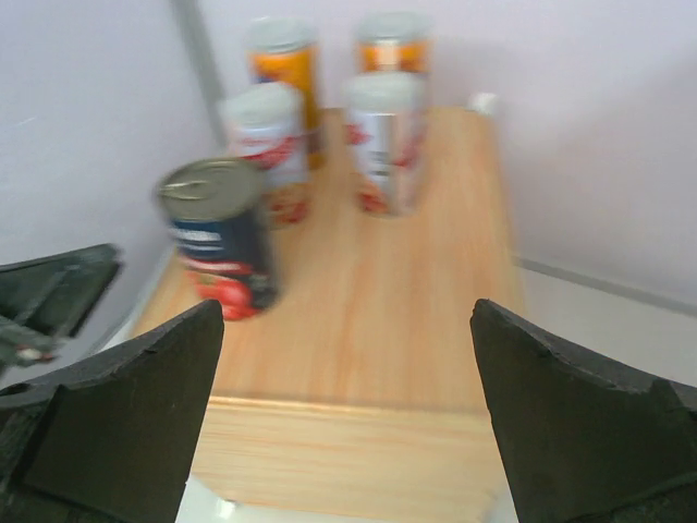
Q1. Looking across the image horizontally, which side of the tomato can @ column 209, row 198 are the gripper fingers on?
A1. right

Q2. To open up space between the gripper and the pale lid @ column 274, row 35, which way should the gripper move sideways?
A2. right

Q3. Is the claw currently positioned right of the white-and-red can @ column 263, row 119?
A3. yes

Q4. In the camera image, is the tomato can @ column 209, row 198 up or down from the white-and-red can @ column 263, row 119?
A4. down

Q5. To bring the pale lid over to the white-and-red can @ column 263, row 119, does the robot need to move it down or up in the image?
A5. down

